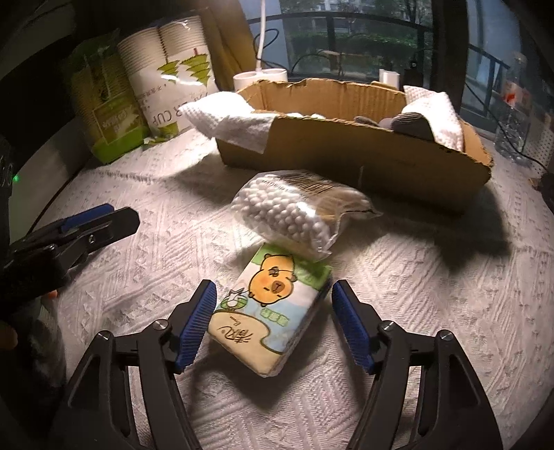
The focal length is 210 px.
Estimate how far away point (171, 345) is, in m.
0.065
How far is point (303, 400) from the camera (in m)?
0.085
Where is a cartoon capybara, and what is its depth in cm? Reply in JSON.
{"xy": [272, 281], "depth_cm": 10.7}
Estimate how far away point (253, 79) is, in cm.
28.3
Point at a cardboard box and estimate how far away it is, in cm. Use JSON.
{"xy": [363, 152], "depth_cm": 14.4}
